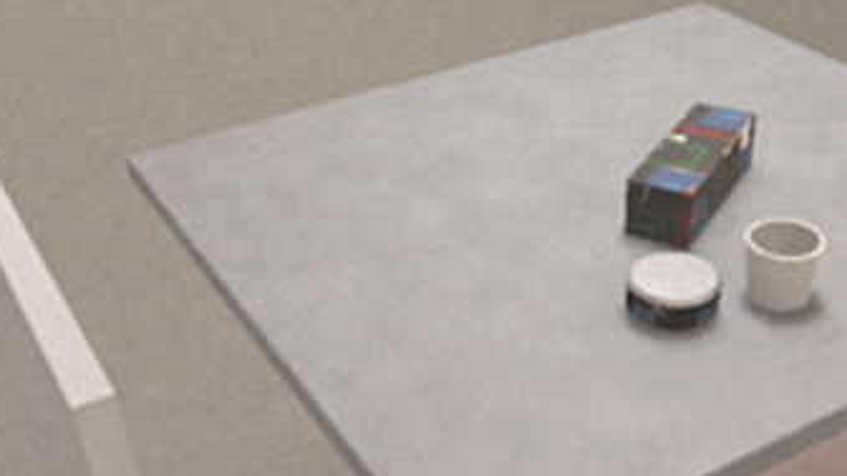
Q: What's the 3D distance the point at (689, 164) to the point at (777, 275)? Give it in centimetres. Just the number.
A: 17.9
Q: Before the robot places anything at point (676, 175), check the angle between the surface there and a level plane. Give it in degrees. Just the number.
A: 1
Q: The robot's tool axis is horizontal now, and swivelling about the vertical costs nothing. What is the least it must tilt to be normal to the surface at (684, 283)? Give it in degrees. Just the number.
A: 90
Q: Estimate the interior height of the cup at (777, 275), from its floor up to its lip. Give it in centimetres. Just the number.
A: 5.7
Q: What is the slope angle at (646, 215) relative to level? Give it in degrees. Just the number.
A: 90
